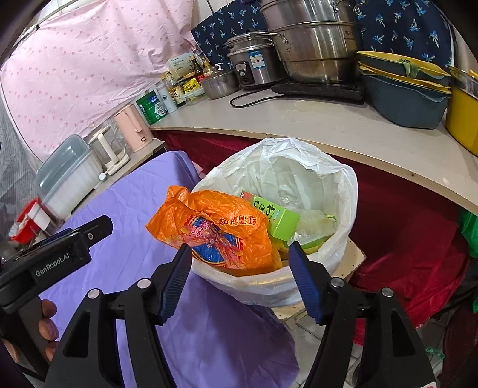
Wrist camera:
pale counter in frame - true
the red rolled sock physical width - can't see any red rolled sock
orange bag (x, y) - 221,230
